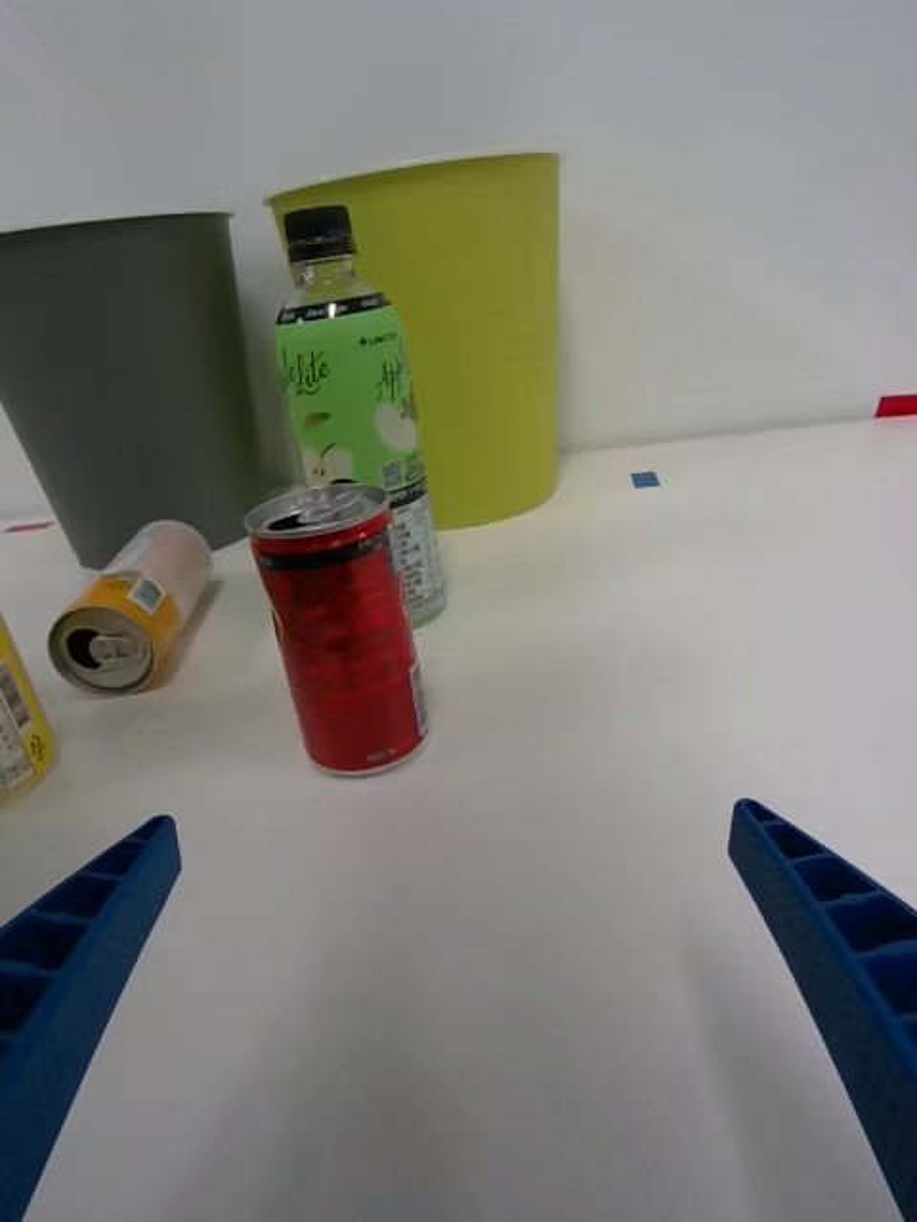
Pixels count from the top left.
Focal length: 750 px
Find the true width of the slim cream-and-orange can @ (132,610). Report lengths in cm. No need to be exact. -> approx. 5 centimetres
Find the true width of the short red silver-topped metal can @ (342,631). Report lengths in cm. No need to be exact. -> approx. 5 centimetres
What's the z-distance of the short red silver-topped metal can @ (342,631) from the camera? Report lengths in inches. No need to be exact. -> approx. 10 inches
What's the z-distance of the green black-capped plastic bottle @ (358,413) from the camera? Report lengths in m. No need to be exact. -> approx. 0.35 metres
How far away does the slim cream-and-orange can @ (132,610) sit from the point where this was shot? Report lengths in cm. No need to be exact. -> approx. 37 centimetres
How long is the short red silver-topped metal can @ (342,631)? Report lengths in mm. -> approx. 114 millimetres
